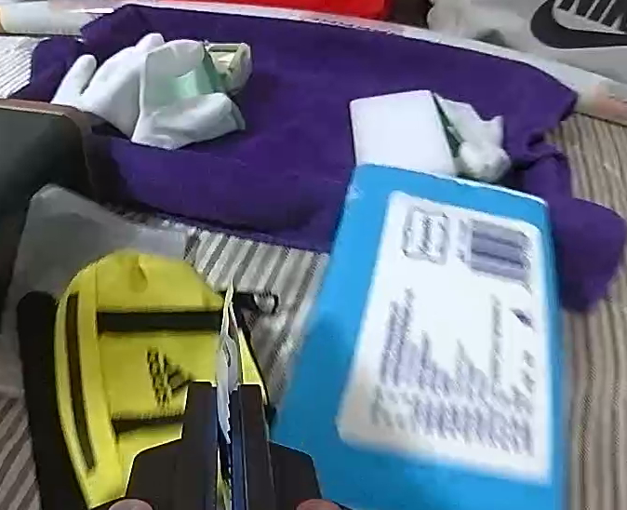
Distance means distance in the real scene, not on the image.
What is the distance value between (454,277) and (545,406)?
0.057 meters

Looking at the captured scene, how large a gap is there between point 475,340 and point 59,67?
330 millimetres

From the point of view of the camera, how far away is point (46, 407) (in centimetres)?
20.7

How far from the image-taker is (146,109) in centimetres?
31.2

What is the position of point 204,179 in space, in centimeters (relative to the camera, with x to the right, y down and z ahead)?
(-5.4, -3.8, 28.1)

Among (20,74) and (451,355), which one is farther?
(20,74)

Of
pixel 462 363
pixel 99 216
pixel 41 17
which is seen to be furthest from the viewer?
pixel 41 17

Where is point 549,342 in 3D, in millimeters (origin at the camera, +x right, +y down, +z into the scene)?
(80, 29, 181)

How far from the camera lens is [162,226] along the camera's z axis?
29.7 centimetres

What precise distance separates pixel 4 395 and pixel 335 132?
9.83 inches

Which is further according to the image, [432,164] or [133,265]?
[432,164]

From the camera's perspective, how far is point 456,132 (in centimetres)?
34.2

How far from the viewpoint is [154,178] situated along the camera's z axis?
0.933ft

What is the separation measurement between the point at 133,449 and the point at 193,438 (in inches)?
3.40

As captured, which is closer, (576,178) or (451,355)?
(451,355)

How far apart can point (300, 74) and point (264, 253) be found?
191 mm

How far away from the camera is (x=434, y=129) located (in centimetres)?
29.8

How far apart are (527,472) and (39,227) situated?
0.725 ft

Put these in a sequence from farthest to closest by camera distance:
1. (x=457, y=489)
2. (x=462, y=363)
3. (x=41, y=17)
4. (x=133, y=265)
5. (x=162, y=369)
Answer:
1. (x=41, y=17)
2. (x=133, y=265)
3. (x=162, y=369)
4. (x=462, y=363)
5. (x=457, y=489)

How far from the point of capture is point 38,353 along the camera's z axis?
22.3 centimetres

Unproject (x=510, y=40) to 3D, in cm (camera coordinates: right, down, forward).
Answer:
(16.7, -17.4, 43.3)

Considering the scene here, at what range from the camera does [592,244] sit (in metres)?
0.252

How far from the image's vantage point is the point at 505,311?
190 millimetres
